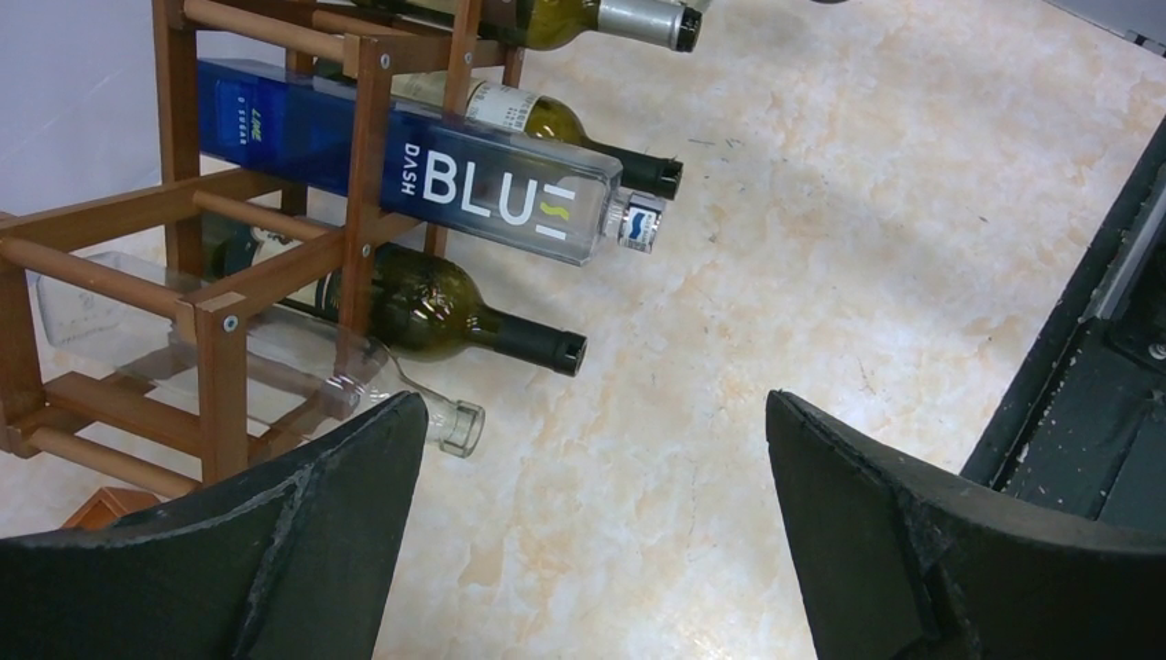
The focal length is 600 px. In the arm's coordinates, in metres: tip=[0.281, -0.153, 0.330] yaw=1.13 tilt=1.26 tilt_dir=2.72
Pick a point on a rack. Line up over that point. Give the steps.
Rack: pixel (220, 344)
Going straight down, the gripper lands at: (617, 517)
Error right in the image ~ -0.165 m
Error up in the image ~ 0.050 m
Image right, in the arm's axes = (cos(yaw), sin(yaw)) = (cos(1.13), sin(1.13)) = (0.427, 0.904)
Image up, in the arm's axes = (-sin(yaw), cos(yaw)) = (-0.904, 0.427)
Move = error right * image right + error up * image up = -0.165 * (0.427, 0.904) + 0.050 * (-0.904, 0.427) = (-0.116, -0.128) m
Goal = tip + move = (0.281, -0.153) + (-0.116, -0.128) = (0.165, -0.281) m
Length of the move = sqrt((-0.116)**2 + (-0.128)**2) = 0.173 m
Lined up already (within 0.02 m)? 0.173 >= 0.02, so no
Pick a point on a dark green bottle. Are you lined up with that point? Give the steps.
Dark green bottle: pixel (440, 310)
Going straight down, the gripper lands at: (617, 517)
Error right in the image ~ -0.113 m
Error up in the image ~ 0.122 m
Image right, in the arm's axes = (cos(yaw), sin(yaw)) = (cos(1.13), sin(1.13)) = (0.427, 0.904)
Image up, in the arm's axes = (-sin(yaw), cos(yaw)) = (-0.904, 0.427)
Move = error right * image right + error up * image up = -0.113 * (0.427, 0.904) + 0.122 * (-0.904, 0.427) = (-0.159, -0.050) m
Goal = tip + move = (0.281, -0.153) + (-0.159, -0.050) = (0.122, -0.203) m
Length of the move = sqrt((-0.159)**2 + (-0.050)**2) = 0.167 m
Lined up (within 0.02 m)? 0.167 >= 0.02, so no
